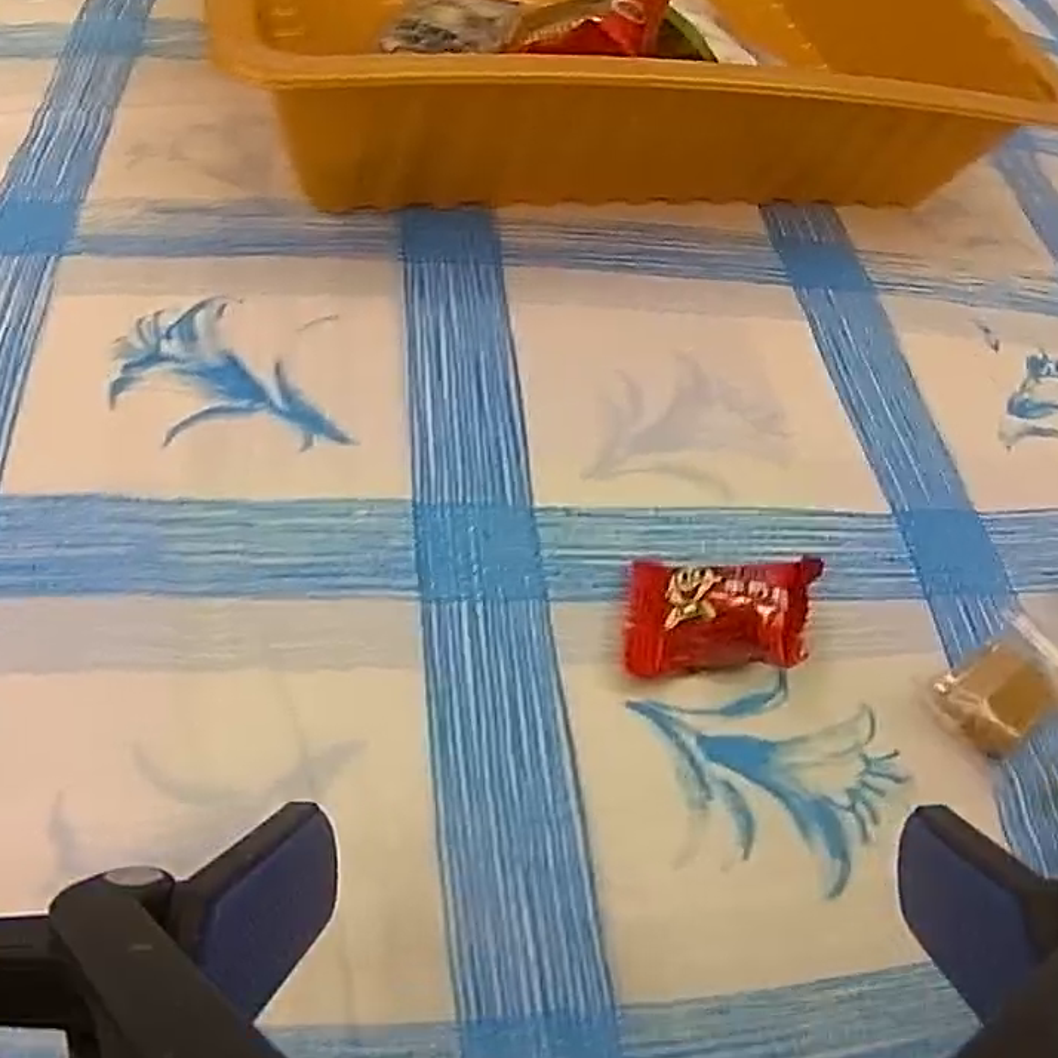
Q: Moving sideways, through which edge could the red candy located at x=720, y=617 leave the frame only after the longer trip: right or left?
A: Left
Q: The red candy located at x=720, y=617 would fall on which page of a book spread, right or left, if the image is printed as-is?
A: Right
